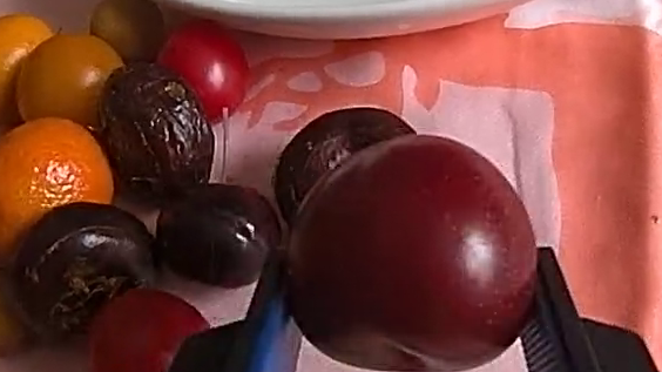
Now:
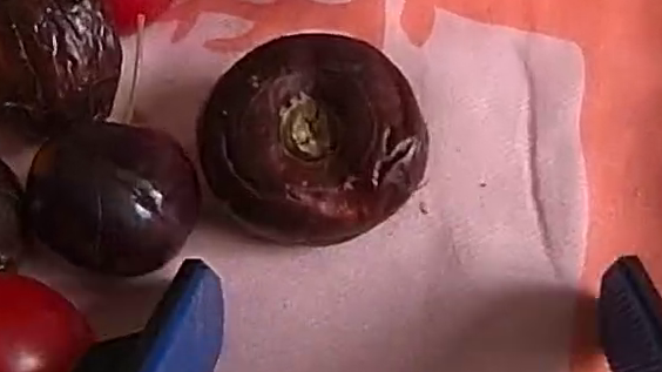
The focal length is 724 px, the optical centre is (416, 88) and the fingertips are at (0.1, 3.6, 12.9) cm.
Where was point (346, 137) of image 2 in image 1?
[377, 180]
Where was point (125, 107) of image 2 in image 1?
[219, 174]
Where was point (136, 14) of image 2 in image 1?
[221, 108]
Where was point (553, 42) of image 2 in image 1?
[529, 94]
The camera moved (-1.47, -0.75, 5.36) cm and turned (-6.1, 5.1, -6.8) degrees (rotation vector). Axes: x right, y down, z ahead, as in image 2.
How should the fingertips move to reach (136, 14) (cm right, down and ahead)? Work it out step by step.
In image 1: (221, 108)
Lens distortion: too large to triangulate
Depth by eye ≈ 14.4 cm
Right of the camera ≈ -5.9 cm
Down from the camera ≈ -1.5 cm
Offset = (right, down, depth) − fingertips = (-5.9, -1.5, 14.4) − (0.1, 3.6, 12.9) = (-6.0, -5.1, 1.5) cm
Would closing now pinch that exact spot? no
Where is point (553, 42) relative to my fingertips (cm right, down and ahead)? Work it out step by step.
In image 1: (529, 94)
Lens distortion: small
With the camera's turn undone = (529, 94) rotated by (6.1, -5.1, 6.8) degrees = (467, 27)
Shift in x = 467 − 553 = -86 px
Pixels from centre = 467 − 416 = 51 px
Depth = (focal length × move right − pixels from centre × move ahead) / shift = (724 × (-1.47) − 51 × 5.36) / (-86) = (-1064.28 − 273.36) / (-86) = -1337.64 / (-86) = 15.6 cm
Right of the camera = (x − centre x) × depth / focal length = (553 − 416) × 15.6 / 724 = 3.0 cm
Down from the camera = (y − centre y) × depth / focal length = (42 − 88) × 15.6 / 724 = -1.0 cm
Offset = (right, down, depth) − fingertips = (3.0, -1.0, 15.6) − (0.1, 3.6, 12.9) = (2.9, -4.6, 2.7) cm
Would closing now pinch that exact spot? no
